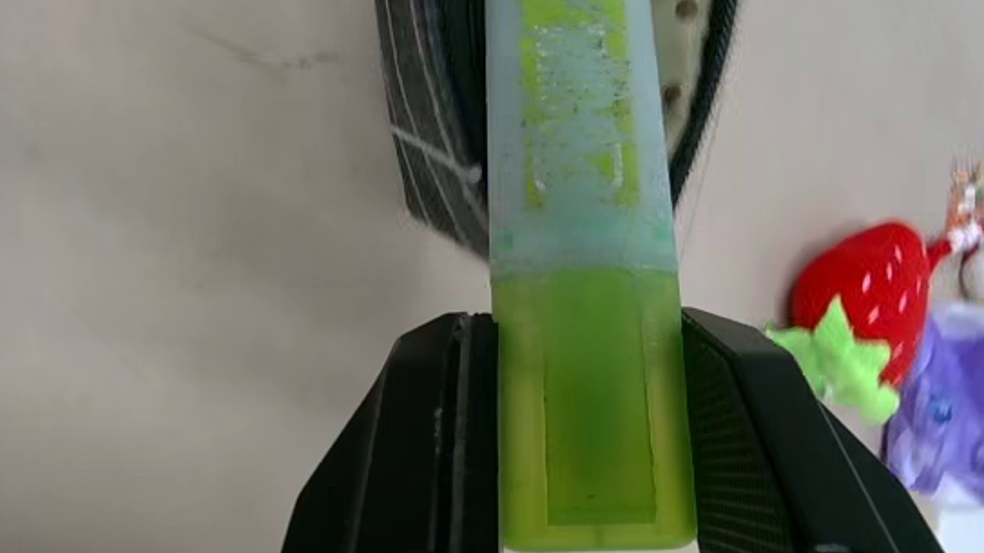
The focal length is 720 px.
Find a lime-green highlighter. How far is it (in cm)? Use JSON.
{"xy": [588, 305], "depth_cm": 9.0}
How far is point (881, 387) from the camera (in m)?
0.356
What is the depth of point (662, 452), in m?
0.083
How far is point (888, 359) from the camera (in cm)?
35.7
